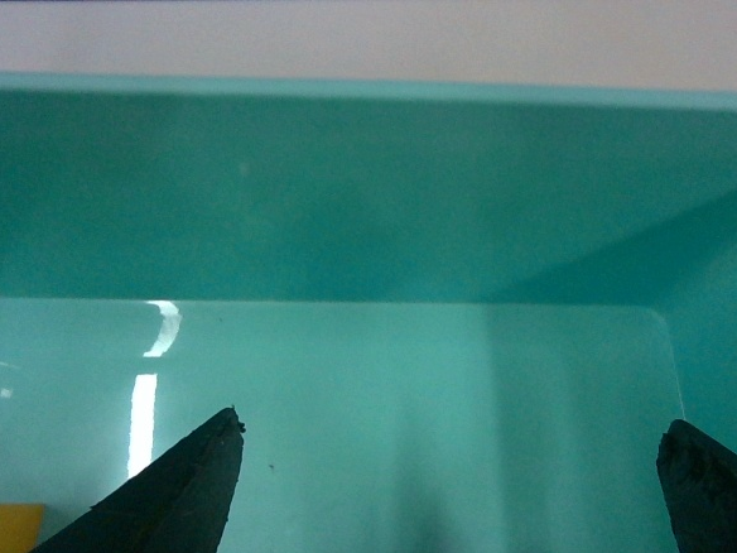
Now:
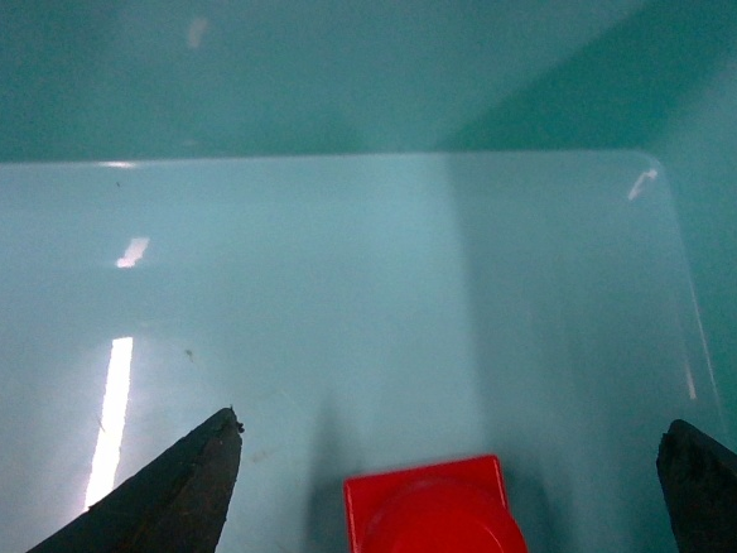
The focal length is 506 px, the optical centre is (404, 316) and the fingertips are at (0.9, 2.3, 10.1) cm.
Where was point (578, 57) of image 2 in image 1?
[598, 252]
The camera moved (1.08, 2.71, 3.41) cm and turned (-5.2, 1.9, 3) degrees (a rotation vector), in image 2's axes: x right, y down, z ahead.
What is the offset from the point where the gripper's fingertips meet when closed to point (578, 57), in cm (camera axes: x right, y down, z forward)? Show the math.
In image 1: (598, 252)
Lens distortion: small
Corrected for the turn = (598, 252) rotated by (5.2, -1.9, -3) degrees = (577, 196)
Parallax in y = 196 - 57 = 139 px
Pixels from centre = 196 - 316 = -120 px
Depth = (focal length * move down - pixels from centre * move ahead) / parallax = (506 * 2.71 - (-120) * 3.41) / 139 = (1371.26 - (-409.2)) / 139 = 1780.46 / 139 = 12.8 cm
Right of the camera ≈ 4.5 cm
Down from the camera ≈ -6.7 cm
From the fingertips = (right, down, depth) - fingertips = (4.5, -6.7, 12.8) - (0.9, 2.3, 10.1) = (3.6, -9.0, 2.7) cm
Between the fingers? no
